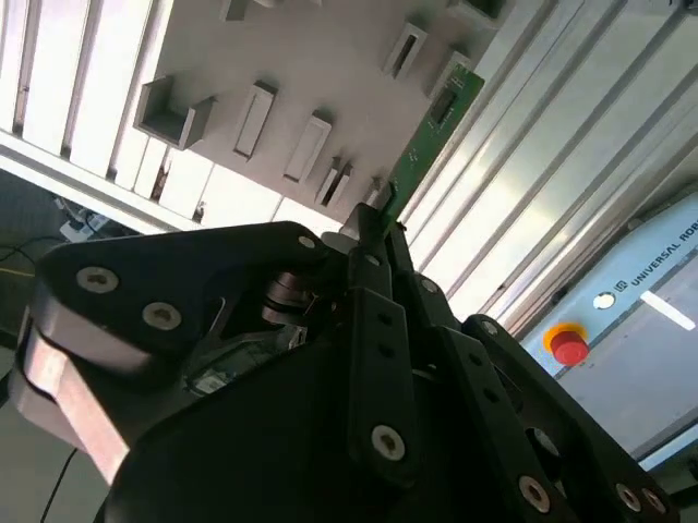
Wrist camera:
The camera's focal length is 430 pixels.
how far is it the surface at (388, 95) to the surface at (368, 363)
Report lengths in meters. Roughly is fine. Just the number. 0.28
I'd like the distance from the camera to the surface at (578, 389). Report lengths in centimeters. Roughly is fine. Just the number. 43
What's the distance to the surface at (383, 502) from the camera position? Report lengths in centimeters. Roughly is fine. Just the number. 6
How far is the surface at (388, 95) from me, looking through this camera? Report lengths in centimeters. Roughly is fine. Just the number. 32
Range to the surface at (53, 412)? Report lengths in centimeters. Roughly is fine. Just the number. 8
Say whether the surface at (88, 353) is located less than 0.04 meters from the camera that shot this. No
